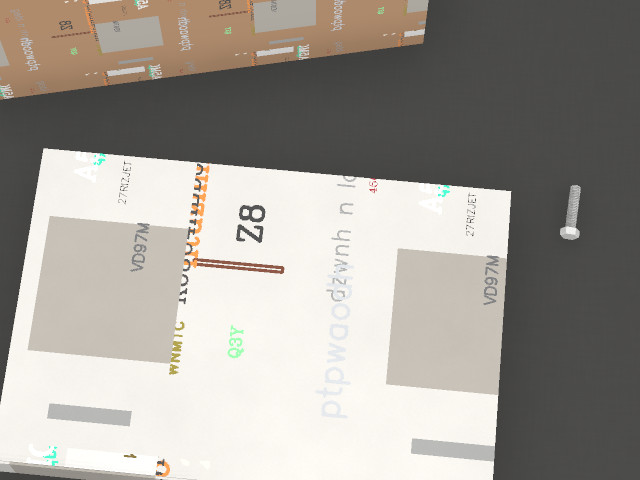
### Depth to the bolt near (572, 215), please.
793mm.

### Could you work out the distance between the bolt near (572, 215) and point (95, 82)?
236mm.

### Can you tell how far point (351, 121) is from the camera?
816mm.

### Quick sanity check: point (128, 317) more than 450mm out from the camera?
Yes.

